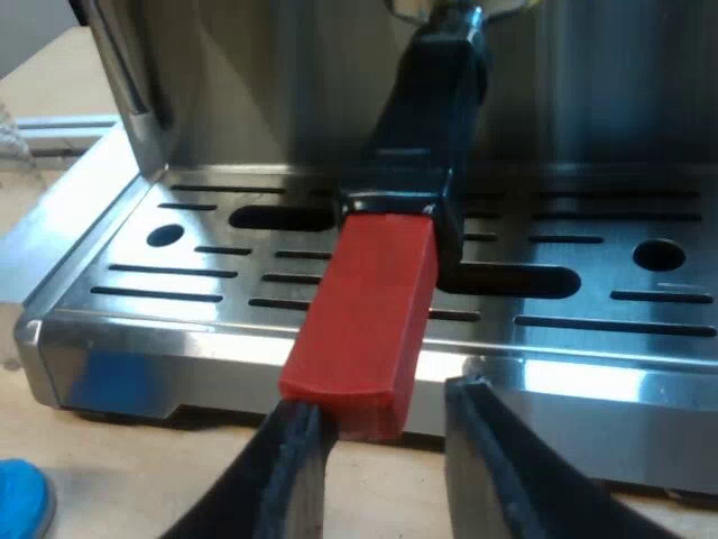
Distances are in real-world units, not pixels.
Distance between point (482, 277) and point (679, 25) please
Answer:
I'd say 12.2 cm.
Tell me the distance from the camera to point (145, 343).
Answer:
Estimated at 28.4 cm.
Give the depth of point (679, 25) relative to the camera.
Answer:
Depth: 26.6 cm.
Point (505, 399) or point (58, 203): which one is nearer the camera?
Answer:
The nearer one is point (505, 399).
